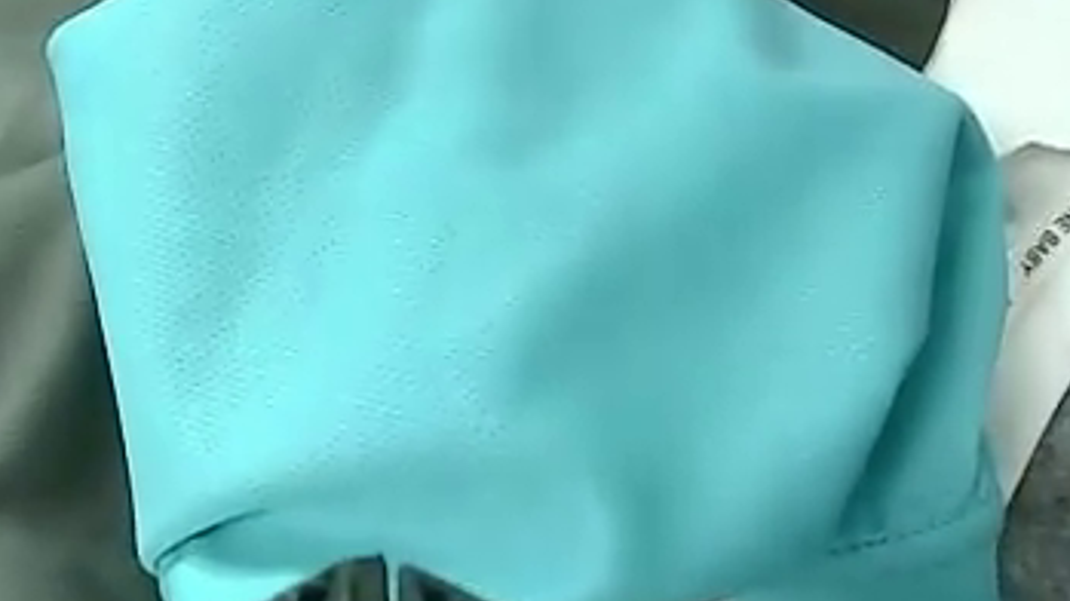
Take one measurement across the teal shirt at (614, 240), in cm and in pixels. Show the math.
Real size ≈ 15.8 cm
Edges: (84, 240), (1001, 240)
Size in pixels = 1001 - 84 = 917 px
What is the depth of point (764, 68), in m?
0.23
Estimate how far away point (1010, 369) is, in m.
0.29
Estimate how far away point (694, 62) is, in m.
0.23
